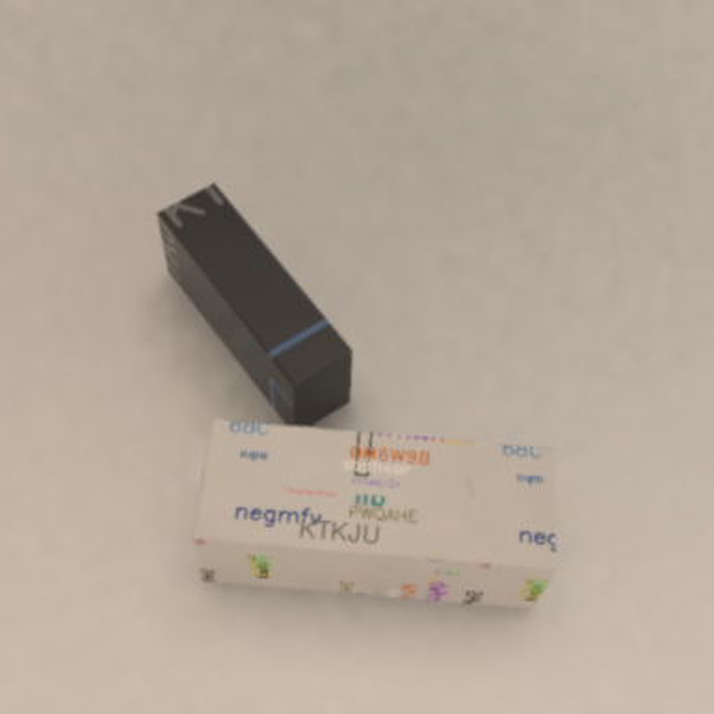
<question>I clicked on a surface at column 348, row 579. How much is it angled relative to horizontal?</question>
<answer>90°</answer>
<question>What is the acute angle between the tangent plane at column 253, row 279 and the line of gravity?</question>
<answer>90°</answer>
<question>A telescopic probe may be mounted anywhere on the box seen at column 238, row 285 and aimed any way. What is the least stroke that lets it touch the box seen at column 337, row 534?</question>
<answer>11 mm</answer>
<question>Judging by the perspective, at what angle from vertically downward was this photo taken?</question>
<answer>30°</answer>
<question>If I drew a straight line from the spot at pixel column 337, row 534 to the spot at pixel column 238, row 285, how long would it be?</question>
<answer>74 mm</answer>
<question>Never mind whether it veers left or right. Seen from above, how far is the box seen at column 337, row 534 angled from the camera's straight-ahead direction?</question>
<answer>88°</answer>
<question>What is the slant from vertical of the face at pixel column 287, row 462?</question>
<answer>90°</answer>
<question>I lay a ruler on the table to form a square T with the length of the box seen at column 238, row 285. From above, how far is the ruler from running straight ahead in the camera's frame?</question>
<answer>54°</answer>
